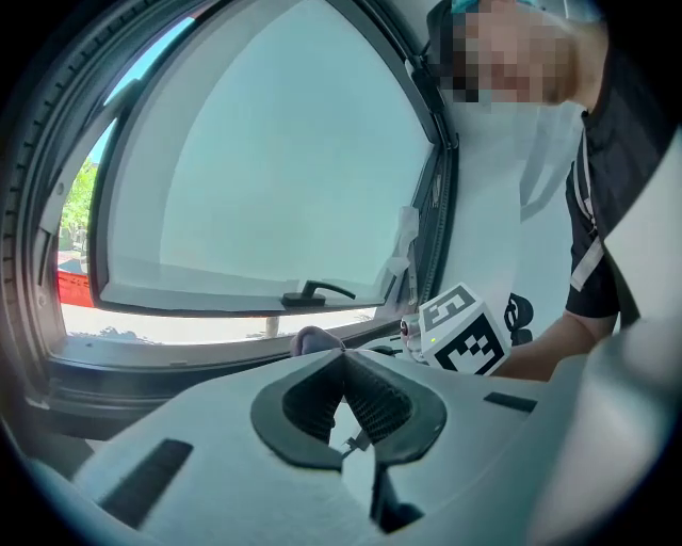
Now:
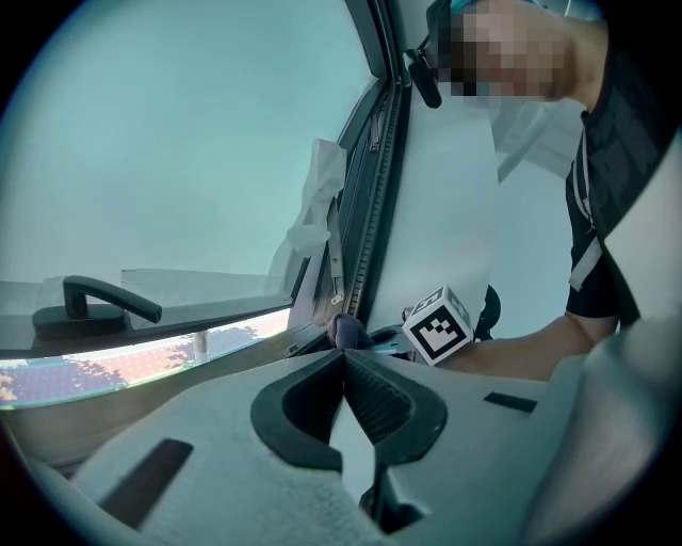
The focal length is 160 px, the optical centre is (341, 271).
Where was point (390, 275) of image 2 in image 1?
[446, 287]
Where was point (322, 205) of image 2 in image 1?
[405, 245]
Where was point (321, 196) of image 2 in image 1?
[404, 241]
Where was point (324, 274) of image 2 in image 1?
[404, 286]
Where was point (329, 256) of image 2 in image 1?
[408, 275]
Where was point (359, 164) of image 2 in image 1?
[426, 217]
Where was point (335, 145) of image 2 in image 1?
[411, 208]
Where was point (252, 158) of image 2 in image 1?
[374, 226]
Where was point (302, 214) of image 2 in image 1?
[393, 251]
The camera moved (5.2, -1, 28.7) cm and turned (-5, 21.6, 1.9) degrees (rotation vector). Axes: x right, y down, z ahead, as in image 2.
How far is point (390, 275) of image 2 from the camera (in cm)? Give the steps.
Match in image 1: (446, 287)
Lens distortion: too large to triangulate
Estimated depth ~ 38.5 cm
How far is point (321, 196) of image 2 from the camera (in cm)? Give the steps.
Match in image 1: (404, 241)
Lens distortion: small
With the camera's turn undone = (404, 241) rotated by (5, -21.6, -1.9) degrees = (340, 228)
Parallax in y = 228 - 196 = 32 px
Pixels from centre = 228 - 271 = -43 px
Depth = (focal length * move down - pixels from centre * move ahead) / parallax = (160 * (-1) - (-43) * 28.7) / 32 = (-160 - (-1234.1)) / 32 = 1074.1 / 32 = 33.6 cm
